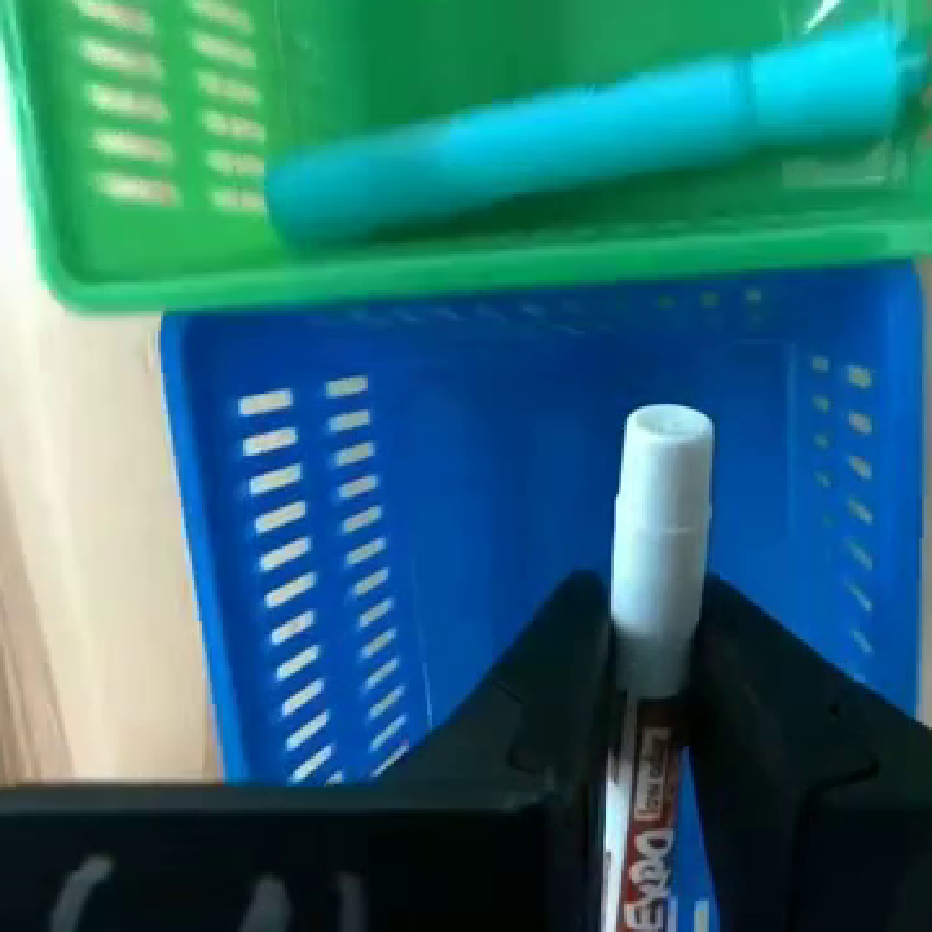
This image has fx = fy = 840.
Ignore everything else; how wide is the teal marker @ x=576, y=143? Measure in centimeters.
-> 1.6 cm
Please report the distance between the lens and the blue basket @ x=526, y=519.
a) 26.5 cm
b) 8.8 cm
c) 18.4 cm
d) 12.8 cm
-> c) 18.4 cm
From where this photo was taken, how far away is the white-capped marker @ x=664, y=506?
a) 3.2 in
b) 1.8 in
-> a) 3.2 in
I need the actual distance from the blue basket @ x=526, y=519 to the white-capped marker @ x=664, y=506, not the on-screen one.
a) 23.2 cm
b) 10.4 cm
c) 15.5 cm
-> b) 10.4 cm
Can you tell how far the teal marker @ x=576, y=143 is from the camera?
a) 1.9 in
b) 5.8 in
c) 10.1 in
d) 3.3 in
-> b) 5.8 in
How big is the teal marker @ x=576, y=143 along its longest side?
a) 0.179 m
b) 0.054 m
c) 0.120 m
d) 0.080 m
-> c) 0.120 m
